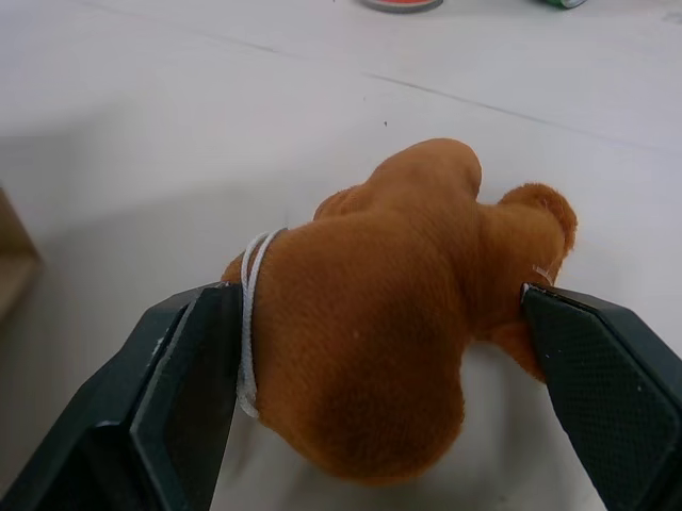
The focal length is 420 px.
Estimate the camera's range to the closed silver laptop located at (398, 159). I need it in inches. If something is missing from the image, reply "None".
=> None
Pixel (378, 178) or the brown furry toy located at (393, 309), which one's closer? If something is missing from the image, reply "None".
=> That's the brown furry toy located at (393, 309).
